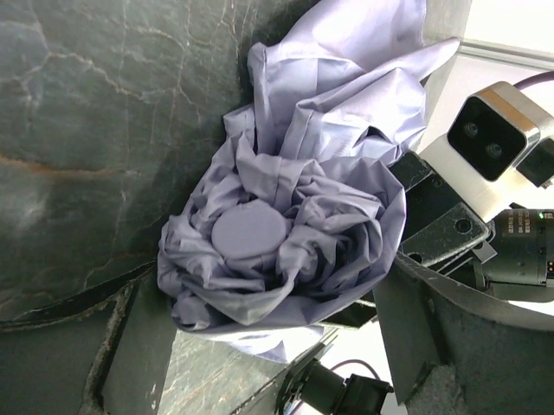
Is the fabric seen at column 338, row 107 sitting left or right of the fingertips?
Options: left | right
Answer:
right
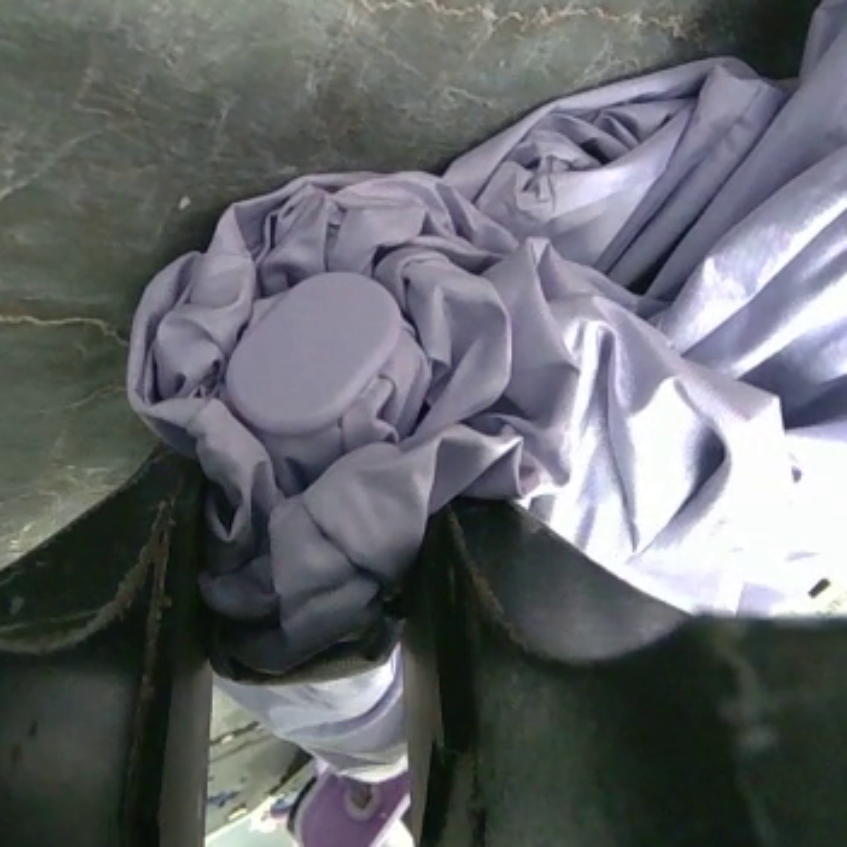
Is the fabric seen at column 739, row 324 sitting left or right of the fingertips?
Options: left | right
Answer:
right
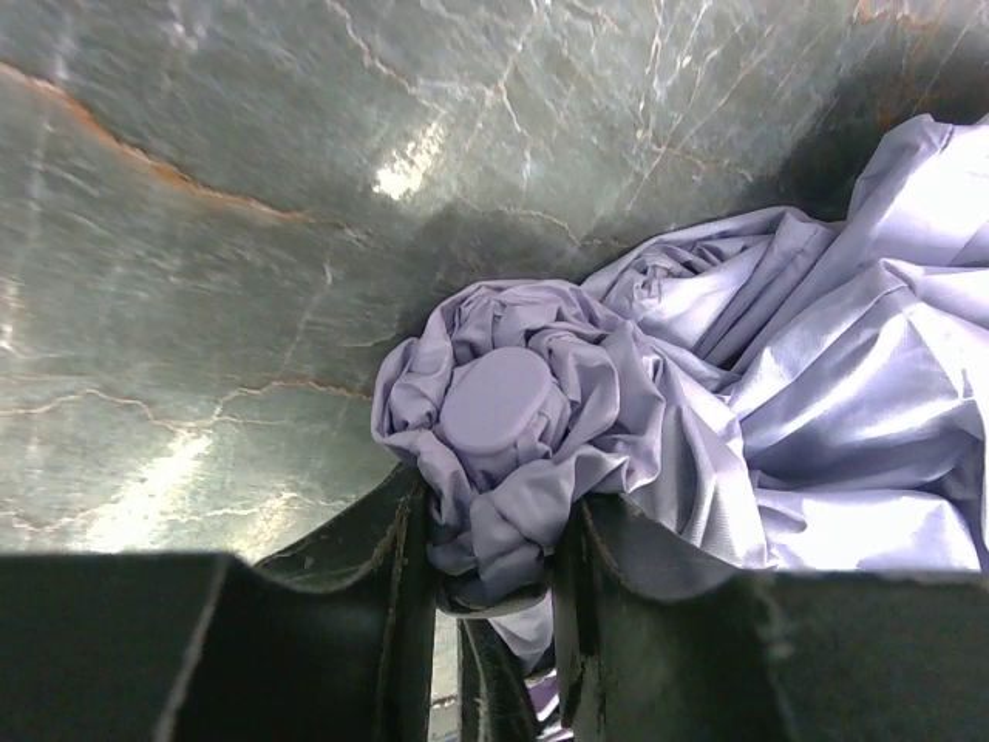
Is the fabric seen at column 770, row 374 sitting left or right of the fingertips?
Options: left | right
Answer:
right
